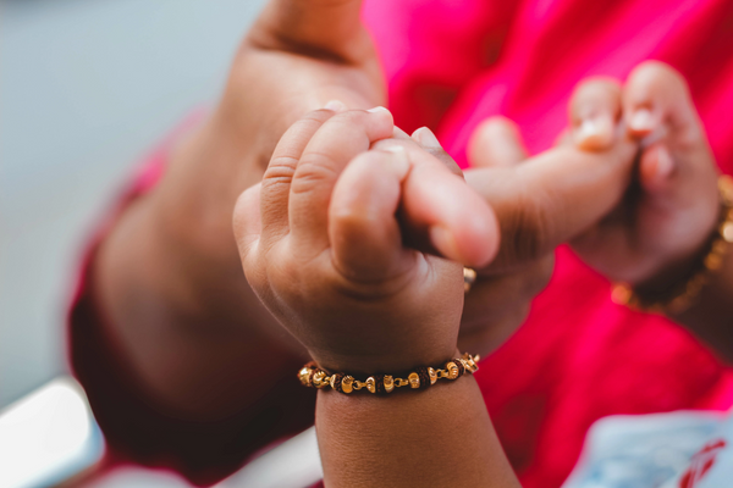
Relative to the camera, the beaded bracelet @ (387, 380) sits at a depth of 21.7 cm.
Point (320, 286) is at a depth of 20.3 cm.
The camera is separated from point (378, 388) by 21.8 cm.
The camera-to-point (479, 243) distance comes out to 18.0 cm.
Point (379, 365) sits 21.7 cm from the camera.
